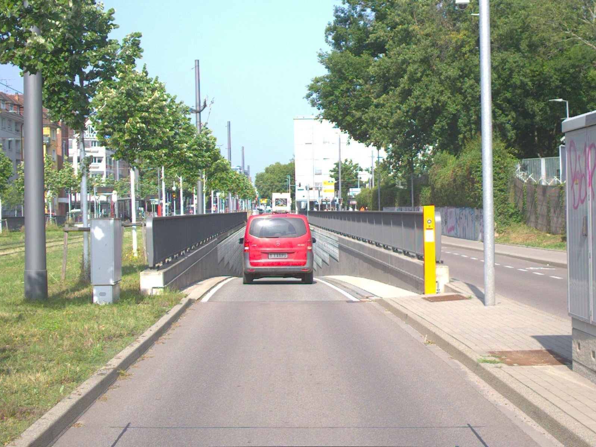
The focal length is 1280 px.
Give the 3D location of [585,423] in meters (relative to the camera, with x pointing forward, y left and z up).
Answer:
(8.69, -1.96, -1.36)

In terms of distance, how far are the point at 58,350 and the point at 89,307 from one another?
21.9ft

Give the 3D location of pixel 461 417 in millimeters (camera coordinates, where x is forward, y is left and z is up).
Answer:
(9765, -1254, -1475)

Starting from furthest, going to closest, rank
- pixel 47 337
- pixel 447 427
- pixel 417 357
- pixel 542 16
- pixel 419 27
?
pixel 419 27, pixel 542 16, pixel 47 337, pixel 417 357, pixel 447 427

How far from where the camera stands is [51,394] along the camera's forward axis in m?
9.89

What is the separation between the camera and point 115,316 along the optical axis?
1838 centimetres

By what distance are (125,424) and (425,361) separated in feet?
16.0

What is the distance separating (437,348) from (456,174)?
5505 centimetres

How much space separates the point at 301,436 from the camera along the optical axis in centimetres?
893

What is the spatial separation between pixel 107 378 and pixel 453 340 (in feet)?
16.5

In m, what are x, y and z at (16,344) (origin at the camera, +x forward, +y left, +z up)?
(14.01, 3.08, -1.32)

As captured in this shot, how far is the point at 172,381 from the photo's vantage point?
11.8m

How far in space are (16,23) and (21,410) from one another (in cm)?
780

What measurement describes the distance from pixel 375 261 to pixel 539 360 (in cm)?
2578

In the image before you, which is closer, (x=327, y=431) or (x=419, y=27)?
(x=327, y=431)

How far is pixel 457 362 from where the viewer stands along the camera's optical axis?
13452 millimetres

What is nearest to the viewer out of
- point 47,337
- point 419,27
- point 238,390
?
point 238,390

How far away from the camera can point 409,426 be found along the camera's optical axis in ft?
30.4

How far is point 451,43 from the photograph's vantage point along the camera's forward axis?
3134 inches

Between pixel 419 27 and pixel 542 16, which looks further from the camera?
pixel 419 27

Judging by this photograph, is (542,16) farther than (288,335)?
Yes

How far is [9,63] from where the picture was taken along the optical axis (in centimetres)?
1607

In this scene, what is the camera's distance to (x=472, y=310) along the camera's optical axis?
18.7 meters
